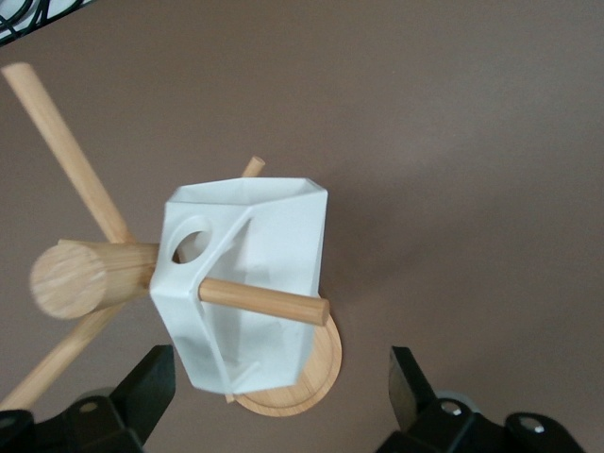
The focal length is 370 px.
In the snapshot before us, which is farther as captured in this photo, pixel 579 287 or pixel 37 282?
pixel 579 287

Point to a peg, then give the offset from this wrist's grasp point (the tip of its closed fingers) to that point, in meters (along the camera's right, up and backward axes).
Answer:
[264, 301], offset (-0.004, 0.037, 0.033)

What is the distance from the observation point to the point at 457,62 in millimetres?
422

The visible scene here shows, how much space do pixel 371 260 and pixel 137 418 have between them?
320 millimetres

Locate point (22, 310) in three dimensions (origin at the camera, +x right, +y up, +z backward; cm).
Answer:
(-31.3, -8.8, -40.1)

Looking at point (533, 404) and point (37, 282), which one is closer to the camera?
point (37, 282)

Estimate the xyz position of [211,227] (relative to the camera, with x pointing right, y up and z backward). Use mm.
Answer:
(-38, 1, -150)

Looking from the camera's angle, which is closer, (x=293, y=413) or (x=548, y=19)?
(x=293, y=413)

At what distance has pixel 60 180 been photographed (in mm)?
407

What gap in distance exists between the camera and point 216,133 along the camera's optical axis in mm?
412

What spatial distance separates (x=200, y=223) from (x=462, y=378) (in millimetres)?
378

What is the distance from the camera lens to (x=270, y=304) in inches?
5.12

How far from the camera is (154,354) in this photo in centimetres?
14.0

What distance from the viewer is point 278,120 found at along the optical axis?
414 mm

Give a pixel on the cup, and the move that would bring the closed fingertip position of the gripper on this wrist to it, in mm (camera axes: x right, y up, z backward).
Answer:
[274, 245], offset (-3, 56, 6)

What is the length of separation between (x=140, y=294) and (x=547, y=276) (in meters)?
0.44

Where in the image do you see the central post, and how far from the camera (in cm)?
(80, 278), 11.9 cm

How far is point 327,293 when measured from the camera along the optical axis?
40.8 cm

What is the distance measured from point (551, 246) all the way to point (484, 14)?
28.1 cm

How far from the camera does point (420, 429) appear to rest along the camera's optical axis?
95 millimetres
